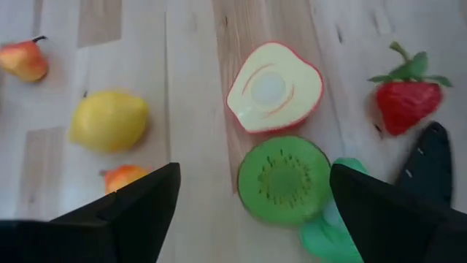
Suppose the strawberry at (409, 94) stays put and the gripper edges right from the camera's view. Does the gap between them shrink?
yes

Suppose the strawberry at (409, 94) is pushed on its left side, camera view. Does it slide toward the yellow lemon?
no

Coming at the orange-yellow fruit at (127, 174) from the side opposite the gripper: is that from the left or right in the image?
left

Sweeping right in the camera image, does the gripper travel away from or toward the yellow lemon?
away from

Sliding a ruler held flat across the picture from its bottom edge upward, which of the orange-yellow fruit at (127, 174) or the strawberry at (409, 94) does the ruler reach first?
the orange-yellow fruit

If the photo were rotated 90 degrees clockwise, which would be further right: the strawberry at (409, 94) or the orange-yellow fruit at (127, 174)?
the strawberry

